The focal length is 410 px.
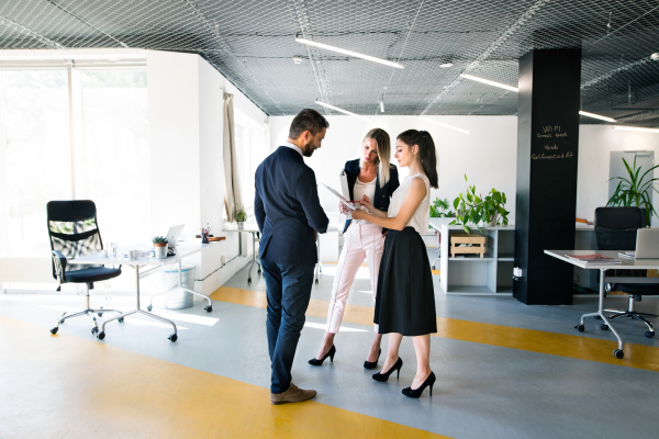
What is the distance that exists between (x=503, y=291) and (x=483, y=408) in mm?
3231

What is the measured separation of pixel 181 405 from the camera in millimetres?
2547

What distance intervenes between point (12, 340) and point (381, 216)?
3.48 m

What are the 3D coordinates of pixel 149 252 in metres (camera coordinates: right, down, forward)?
(-1.63, 0.30, 3.76)

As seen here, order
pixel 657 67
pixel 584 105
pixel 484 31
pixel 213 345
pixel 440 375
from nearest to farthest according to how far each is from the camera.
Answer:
pixel 440 375, pixel 213 345, pixel 484 31, pixel 657 67, pixel 584 105

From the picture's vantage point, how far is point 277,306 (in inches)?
101

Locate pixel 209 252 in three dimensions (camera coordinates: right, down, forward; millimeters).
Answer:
(-1569, 437, 5398)

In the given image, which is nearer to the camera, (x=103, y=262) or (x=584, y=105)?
(x=103, y=262)

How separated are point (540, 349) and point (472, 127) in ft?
24.4

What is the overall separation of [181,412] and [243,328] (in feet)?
5.01

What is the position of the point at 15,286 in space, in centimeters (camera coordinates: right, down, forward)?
(-414, 89, 547)

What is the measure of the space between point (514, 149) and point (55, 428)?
10121 mm

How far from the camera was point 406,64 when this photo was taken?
6.04 meters

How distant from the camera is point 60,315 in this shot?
441 cm

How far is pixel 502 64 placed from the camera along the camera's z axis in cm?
606

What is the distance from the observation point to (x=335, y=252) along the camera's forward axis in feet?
25.3

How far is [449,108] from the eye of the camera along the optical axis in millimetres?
9273

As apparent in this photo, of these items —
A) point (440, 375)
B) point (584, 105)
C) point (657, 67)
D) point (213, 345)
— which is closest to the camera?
point (440, 375)

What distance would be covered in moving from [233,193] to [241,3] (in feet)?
10.3

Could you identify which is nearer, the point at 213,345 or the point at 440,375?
the point at 440,375

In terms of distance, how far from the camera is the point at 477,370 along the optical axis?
121 inches

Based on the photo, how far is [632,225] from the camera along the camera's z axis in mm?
4293

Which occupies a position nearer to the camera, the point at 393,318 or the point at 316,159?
the point at 393,318
